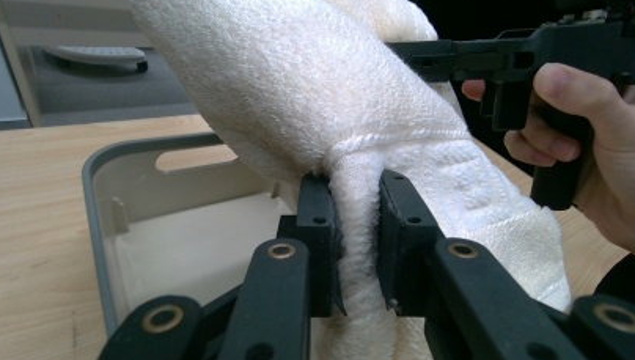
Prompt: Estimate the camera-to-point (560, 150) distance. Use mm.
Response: 193

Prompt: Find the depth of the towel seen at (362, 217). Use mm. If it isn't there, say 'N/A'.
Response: 94

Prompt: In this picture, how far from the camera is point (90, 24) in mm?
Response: 1129

